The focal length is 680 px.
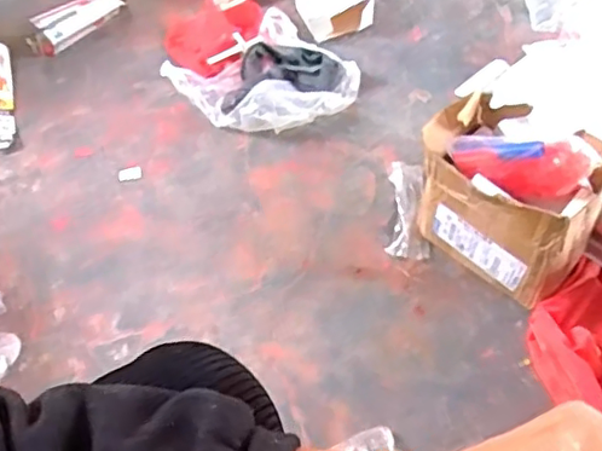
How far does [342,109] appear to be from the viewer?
1113mm

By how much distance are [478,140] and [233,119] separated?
1.381 feet

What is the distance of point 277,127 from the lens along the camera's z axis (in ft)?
3.450

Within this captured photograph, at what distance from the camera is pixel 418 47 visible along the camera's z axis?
1.213 metres

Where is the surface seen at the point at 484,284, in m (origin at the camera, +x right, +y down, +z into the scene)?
(0.242, 0.078, 0.897)

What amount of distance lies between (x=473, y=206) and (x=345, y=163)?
0.943 feet

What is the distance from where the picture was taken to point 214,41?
1.163 m

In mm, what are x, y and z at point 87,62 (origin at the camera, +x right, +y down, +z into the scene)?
(-369, -283, 1181)

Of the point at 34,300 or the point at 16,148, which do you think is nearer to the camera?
the point at 34,300

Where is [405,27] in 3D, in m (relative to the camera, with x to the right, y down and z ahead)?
(0.194, -0.367, 1.260)

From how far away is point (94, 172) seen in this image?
102.1 cm

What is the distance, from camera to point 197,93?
1.121 m

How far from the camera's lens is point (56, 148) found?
1.045 meters

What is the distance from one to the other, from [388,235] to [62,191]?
47.5cm

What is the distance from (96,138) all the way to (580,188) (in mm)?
711

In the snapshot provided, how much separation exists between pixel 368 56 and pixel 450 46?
0.150 m

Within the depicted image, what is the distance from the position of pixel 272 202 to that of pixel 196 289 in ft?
0.587

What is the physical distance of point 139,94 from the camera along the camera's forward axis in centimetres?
113.1

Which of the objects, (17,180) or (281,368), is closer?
(281,368)

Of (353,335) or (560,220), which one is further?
(353,335)

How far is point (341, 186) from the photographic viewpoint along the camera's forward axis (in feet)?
3.327

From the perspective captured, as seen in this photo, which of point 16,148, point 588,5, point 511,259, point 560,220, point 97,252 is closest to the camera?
point 560,220

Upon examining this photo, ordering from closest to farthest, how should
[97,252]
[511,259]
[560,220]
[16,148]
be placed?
[560,220] → [511,259] → [97,252] → [16,148]
